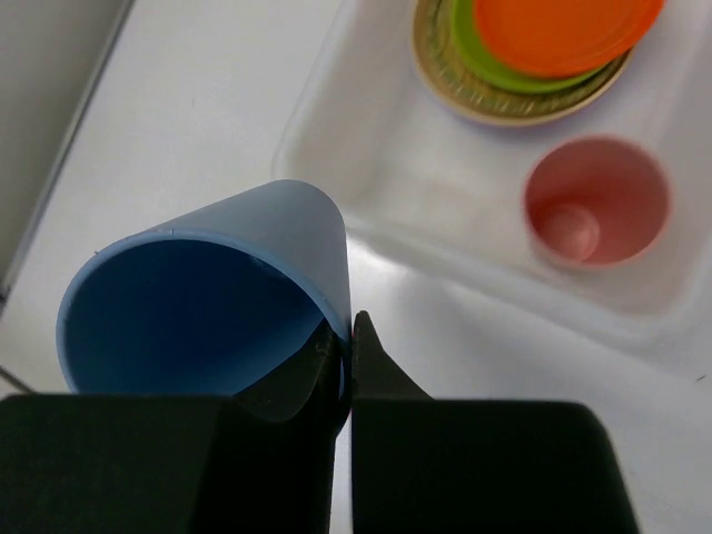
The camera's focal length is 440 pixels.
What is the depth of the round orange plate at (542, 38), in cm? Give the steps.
Physical span: about 12.4 cm
Edge pixels: (482, 38), (640, 38)
Span in the image = 640 - 482 = 158 px
Depth = focal length * physical span / span in the image = 440 * 12.4 / 158 = 34.5 cm
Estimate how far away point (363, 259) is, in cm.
44.8
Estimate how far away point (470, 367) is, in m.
0.408
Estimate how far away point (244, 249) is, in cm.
10.9
